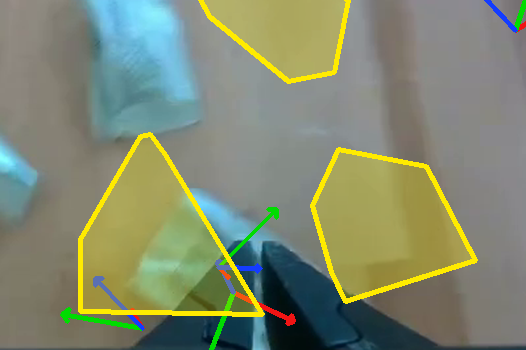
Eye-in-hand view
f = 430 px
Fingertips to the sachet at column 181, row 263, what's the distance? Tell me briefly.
My estimate: 2.5 cm.

